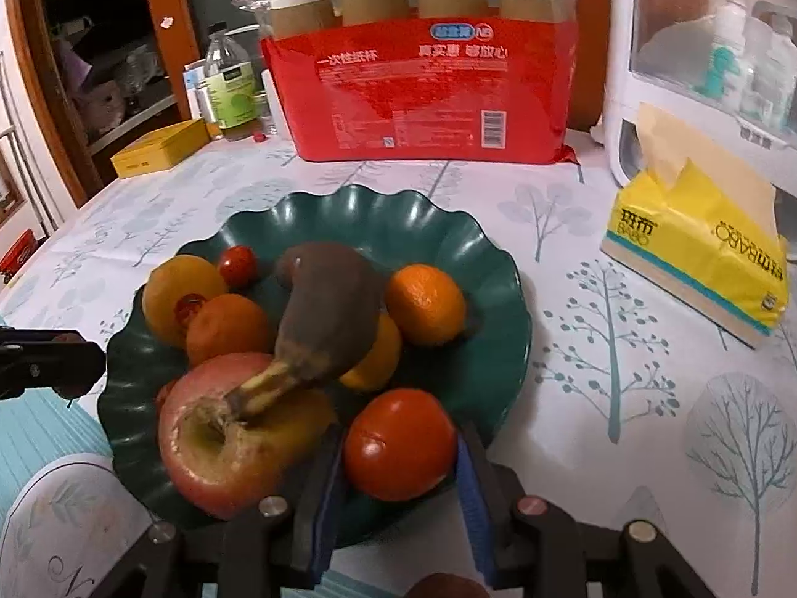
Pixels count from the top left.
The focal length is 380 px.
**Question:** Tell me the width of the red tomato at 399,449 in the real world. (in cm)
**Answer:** I'd put it at 3.5 cm.

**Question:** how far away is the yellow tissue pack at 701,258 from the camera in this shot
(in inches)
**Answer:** Maybe 6.6 in.

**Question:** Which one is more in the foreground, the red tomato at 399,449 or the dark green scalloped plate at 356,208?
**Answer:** The red tomato is the nearer one.

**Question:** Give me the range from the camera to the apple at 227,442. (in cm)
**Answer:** It's roughly 10.6 cm from the lens.

